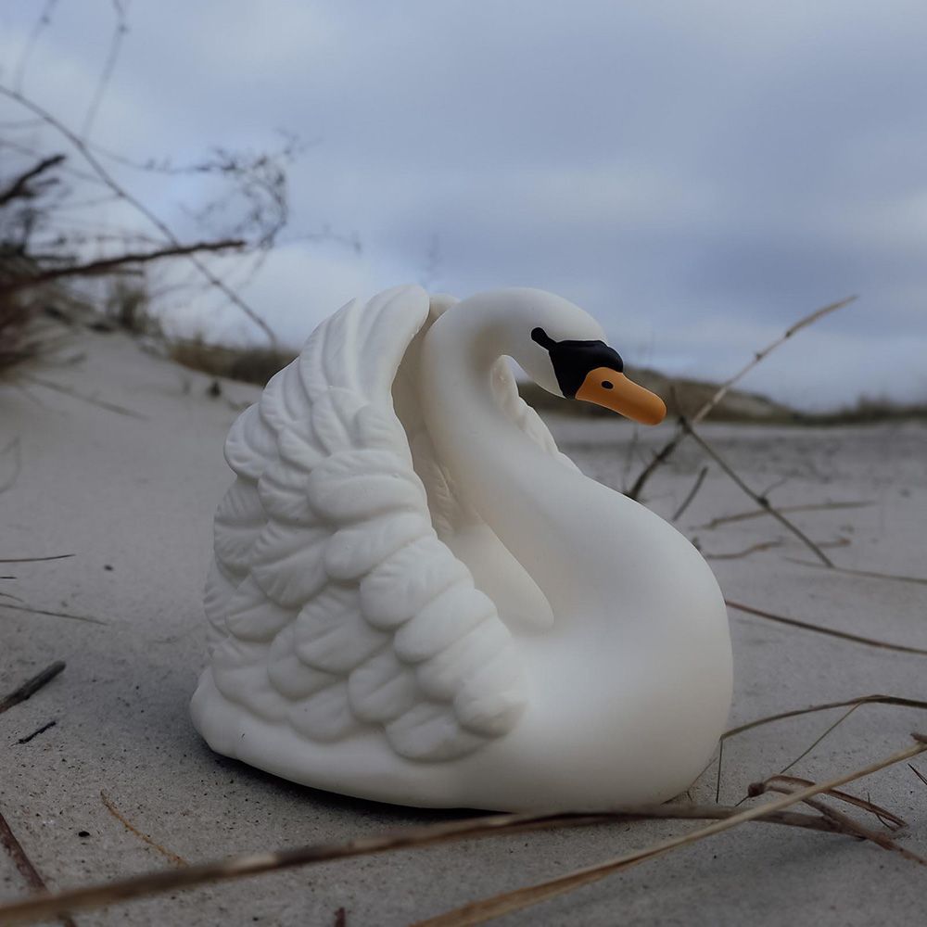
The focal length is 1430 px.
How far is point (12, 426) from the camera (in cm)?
45.3
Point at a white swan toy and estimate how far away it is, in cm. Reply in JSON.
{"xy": [454, 576], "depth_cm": 22.6}
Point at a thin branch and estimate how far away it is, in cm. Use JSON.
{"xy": [726, 388], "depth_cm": 36.1}
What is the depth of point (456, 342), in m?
0.26
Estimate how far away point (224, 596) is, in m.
0.25
